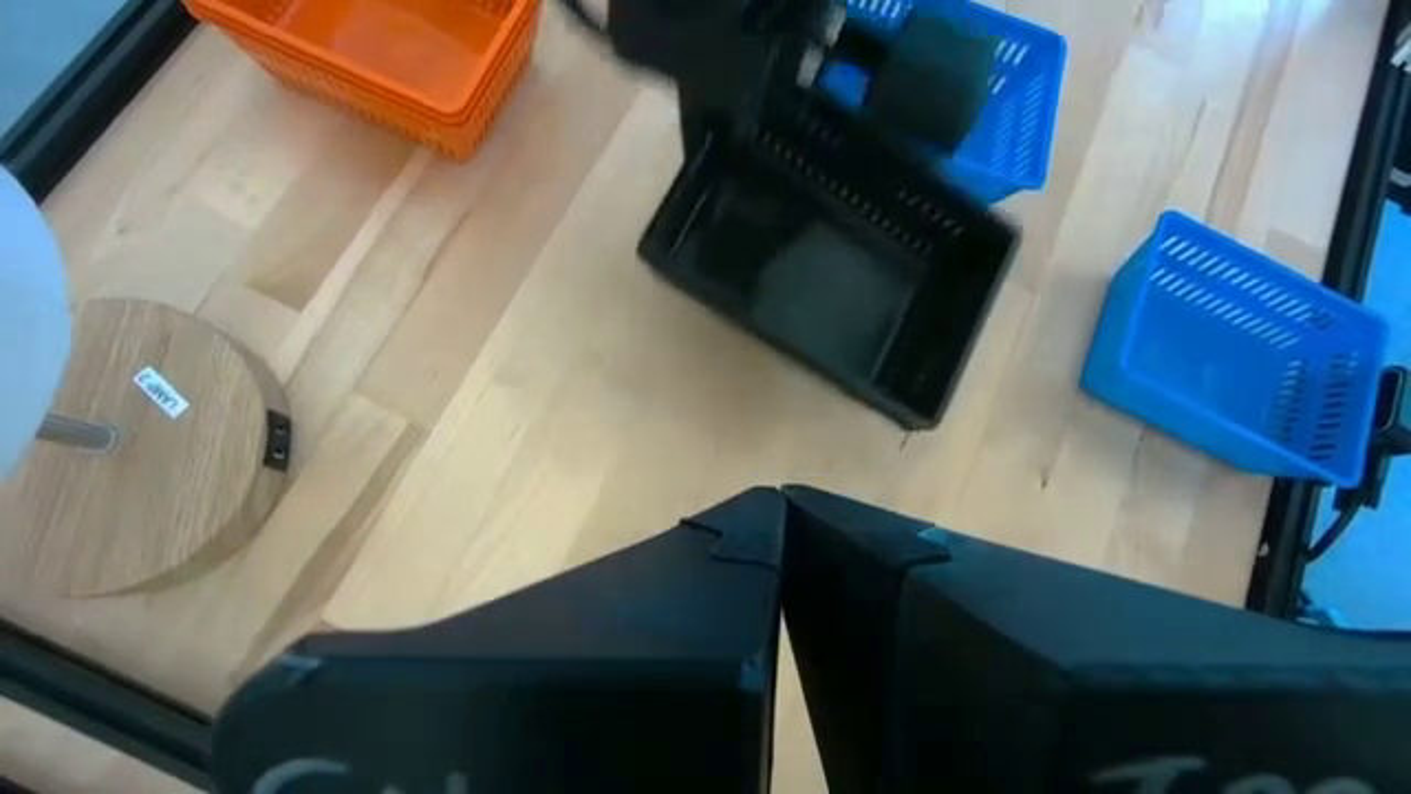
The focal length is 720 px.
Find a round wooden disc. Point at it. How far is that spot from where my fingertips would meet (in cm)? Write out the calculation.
Where the fingertips would meet: pixel (777, 529), depth: about 11.0 cm
Round wooden disc: pixel (142, 451), depth: about 32.4 cm
Ahead = object depth - fingertip depth = 32.4 - 11.0 = 21.4 cm
Right of the fingertips: about -27.1 cm
Down from the fingertips: about 0.2 cm
Distance = sqrt(ahead^2 + right^2 + down^2) = sqrt(21.4^2 + (-27.1)^2 + 0.2^2) = 34.5 cm
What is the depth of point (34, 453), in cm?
31.6
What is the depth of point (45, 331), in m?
0.198
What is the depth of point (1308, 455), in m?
0.429
